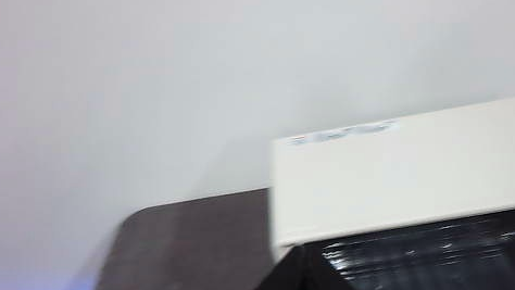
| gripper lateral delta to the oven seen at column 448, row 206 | right by 0.143 metres |
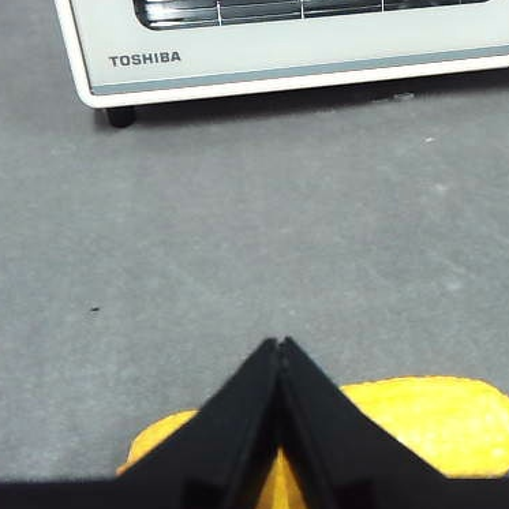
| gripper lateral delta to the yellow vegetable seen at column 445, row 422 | right by 0.051 metres |
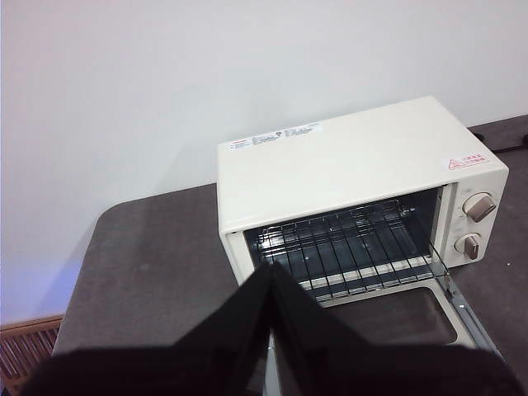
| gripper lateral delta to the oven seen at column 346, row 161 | right by 0.104 metres |
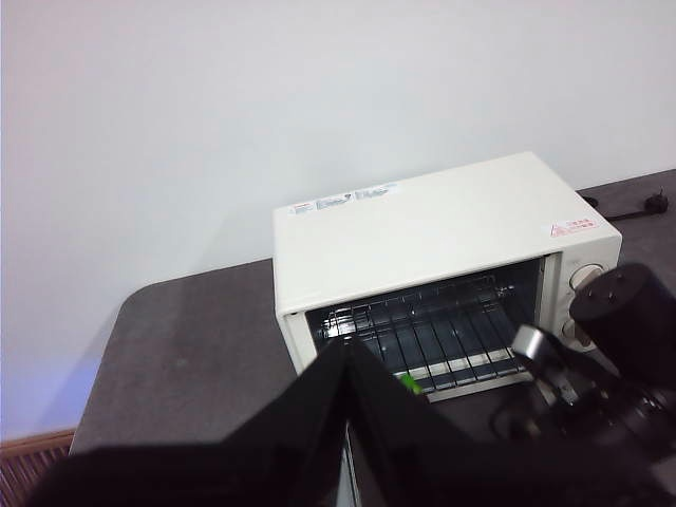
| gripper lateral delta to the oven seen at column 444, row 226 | right by 0.110 metres |
